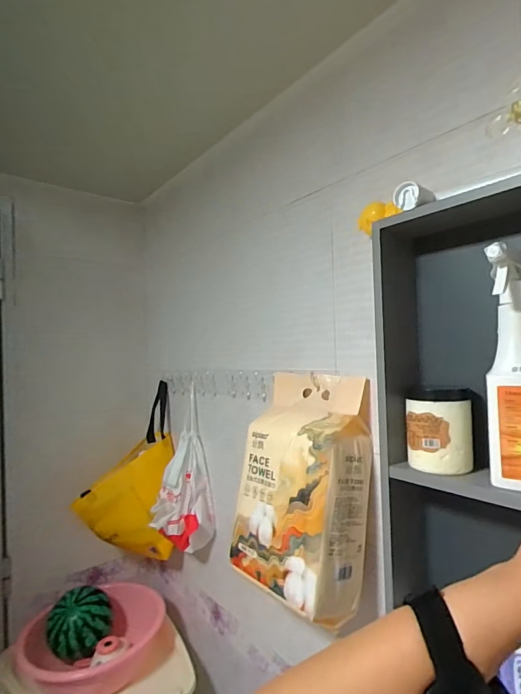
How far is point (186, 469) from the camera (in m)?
0.95
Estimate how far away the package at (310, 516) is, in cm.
67.1
